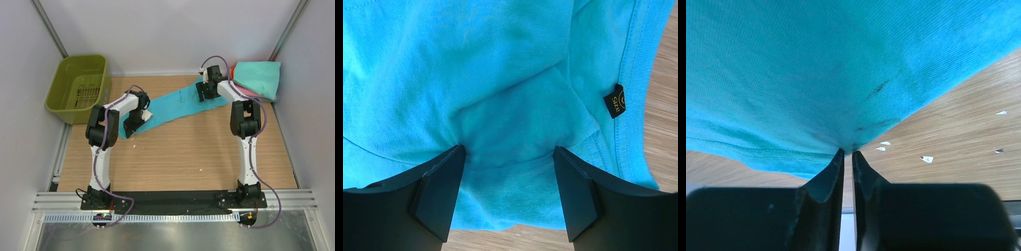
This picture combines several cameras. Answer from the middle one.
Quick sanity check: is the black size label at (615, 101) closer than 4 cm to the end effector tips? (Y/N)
N.
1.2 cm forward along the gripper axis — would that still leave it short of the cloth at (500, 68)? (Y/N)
Y.
